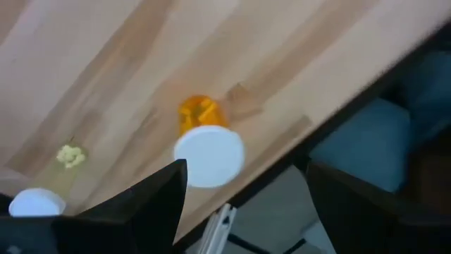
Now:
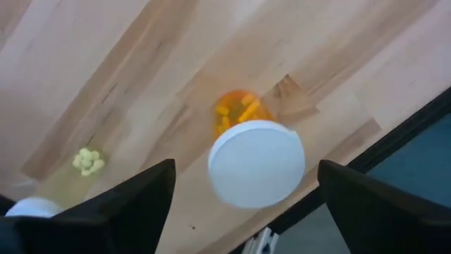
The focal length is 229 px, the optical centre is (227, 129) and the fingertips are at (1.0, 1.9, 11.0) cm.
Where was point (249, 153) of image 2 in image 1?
[203, 149]
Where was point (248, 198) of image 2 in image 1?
[204, 180]
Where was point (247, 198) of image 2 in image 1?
[203, 180]
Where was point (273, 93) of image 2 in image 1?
[227, 97]
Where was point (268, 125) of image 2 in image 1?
[216, 129]
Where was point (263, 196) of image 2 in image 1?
[215, 179]
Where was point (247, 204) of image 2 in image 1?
[202, 184]
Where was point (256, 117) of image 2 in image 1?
[212, 118]
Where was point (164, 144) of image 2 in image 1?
[137, 140]
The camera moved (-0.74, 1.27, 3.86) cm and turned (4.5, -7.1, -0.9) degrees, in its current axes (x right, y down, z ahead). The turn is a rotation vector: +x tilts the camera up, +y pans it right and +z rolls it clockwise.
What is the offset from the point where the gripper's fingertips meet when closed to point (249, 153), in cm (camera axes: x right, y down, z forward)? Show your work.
In image 1: (203, 149)
Lens distortion: small
With the camera's turn undone = (203, 149) rotated by (-4.5, 7.1, 0.9) degrees = (231, 167)
Shift in x = 231 - 249 = -18 px
Pixels from centre = 231 - 227 = 4 px
Depth = (focal length × move right - pixels from centre × move ahead) / shift = (229 × (-0.74) - 4 × 3.86) / (-18) = (-169.46 - 15.44) / (-18) = -184.9 / (-18) = 10.3 cm
Right of the camera = (x - centre x) × depth / focal length = (249 - 227) × 10.3 / 229 = 1.0 cm
Down from the camera = (y - centre y) × depth / focal length = (153 - 129) × 10.3 / 229 = 1.1 cm
From the fingertips = (right, down, depth) - fingertips = (1.0, 1.1, 10.3) - (1.0, 1.9, 11.0) = (0.0, -0.8, -0.7) cm
Between the fingers? maybe
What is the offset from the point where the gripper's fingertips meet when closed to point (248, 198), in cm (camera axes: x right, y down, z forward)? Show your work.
In image 1: (204, 180)
Lens distortion: small
With the camera's turn undone = (204, 180) rotated by (-4.5, 7.1, 0.9) degrees = (231, 199)
Shift in x = 231 - 248 = -17 px
Pixels from centre = 231 - 227 = 4 px
Depth = (focal length × move right - pixels from centre × move ahead) / shift = (229 × (-0.74) - 4 × 3.86) / (-17) = (-169.46 - 15.44) / (-17) = -184.9 / (-17) = 10.9 cm
Right of the camera = (x - centre x) × depth / focal length = (248 - 227) × 10.9 / 229 = 1.0 cm
Down from the camera = (y - centre y) × depth / focal length = (198 - 129) × 10.9 / 229 = 3.3 cm
From the fingertips = (right, down, depth) - fingertips = (1.0, 3.3, 10.9) - (1.0, 1.9, 11.0) = (0.0, 1.4, -0.1) cm
Between the fingers? maybe
